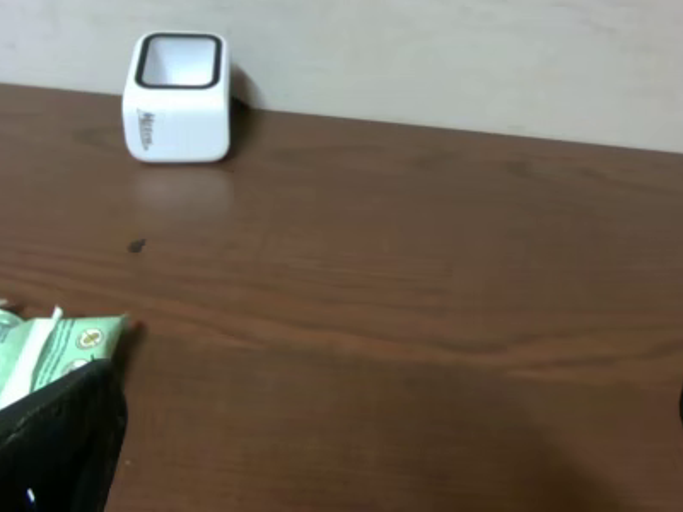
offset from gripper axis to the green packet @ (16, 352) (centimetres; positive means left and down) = (+18.5, +10.7)
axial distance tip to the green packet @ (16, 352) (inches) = 5.5
